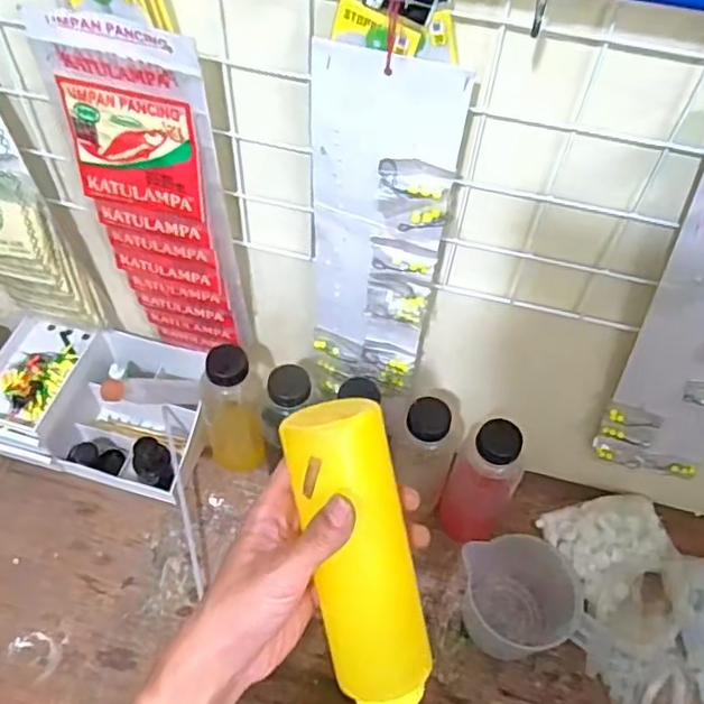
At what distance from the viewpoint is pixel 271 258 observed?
0.62 metres

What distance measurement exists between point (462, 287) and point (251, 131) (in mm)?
213

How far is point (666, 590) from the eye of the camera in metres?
0.70

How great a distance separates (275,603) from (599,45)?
364 millimetres

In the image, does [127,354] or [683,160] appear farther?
[127,354]

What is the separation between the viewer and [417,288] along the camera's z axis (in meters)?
0.54

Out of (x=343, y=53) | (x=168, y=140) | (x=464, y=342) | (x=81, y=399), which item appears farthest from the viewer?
(x=81, y=399)

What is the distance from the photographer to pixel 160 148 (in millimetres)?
483

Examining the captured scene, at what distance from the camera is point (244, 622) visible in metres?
0.37

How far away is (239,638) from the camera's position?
0.37 meters

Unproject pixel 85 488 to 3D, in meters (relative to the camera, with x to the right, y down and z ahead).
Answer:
(-0.301, 0.154, 0.766)

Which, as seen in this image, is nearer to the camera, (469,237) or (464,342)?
(469,237)

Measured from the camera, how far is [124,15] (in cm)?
41.6

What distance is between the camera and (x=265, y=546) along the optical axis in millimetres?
387

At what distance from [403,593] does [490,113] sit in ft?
1.01

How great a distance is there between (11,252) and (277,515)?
0.38 metres

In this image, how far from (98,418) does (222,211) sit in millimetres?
394

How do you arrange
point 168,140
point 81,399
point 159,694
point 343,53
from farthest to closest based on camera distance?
point 81,399 → point 168,140 → point 343,53 → point 159,694

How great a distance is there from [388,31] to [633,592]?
1.983ft

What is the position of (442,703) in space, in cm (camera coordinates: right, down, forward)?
(8.8, 34.4, 66.3)

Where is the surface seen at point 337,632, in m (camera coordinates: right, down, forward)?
(-0.009, 0.172, 0.414)

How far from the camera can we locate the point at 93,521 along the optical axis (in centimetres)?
74.5
